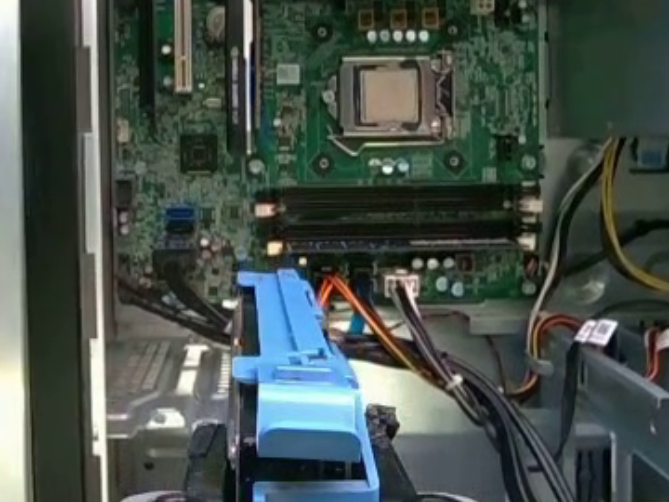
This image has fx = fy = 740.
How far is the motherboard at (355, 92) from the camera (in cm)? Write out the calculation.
Real size ≈ 24.4 cm
Opposite edges: (114, 90), (540, 94)
Size in the image = √((540 − 114)² + (94 − 90)²) = 426 px
Depth = focal length × real size ÷ size in the image = 740 × 24.4 ÷ 426 = 42.4 cm
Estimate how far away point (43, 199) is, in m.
0.266
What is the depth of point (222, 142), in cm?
42.0
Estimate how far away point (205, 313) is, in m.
0.364
